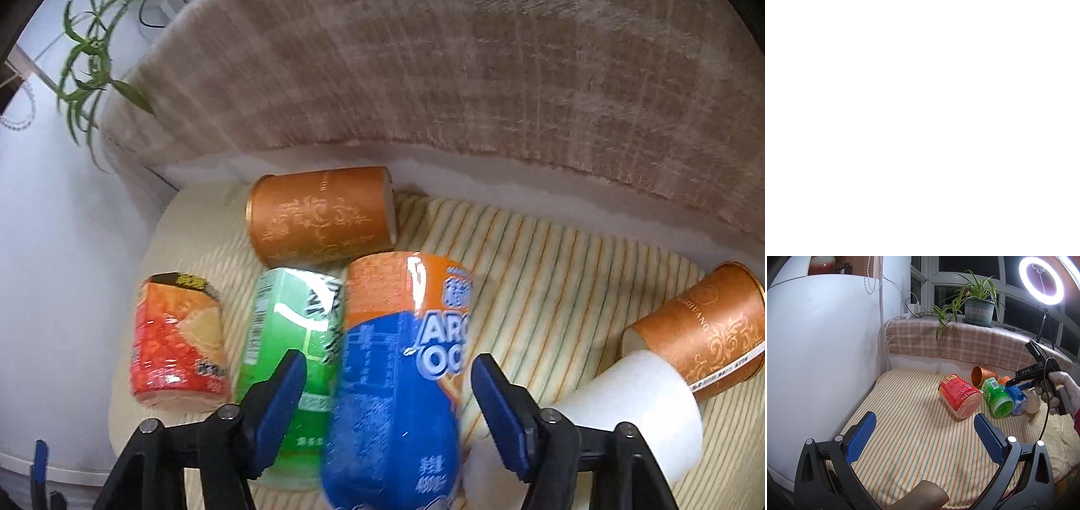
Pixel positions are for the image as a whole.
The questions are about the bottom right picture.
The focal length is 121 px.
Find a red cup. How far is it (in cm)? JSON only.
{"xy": [959, 397], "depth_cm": 25.7}
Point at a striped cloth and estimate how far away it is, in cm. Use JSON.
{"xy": [916, 431], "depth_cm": 25.9}
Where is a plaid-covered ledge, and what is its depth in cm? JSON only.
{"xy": [962, 344], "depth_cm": 40.2}
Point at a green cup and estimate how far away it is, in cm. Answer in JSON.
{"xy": [997, 397], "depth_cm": 27.4}
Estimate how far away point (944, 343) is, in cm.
42.1
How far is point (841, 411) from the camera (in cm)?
31.1
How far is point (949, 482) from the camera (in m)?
0.157
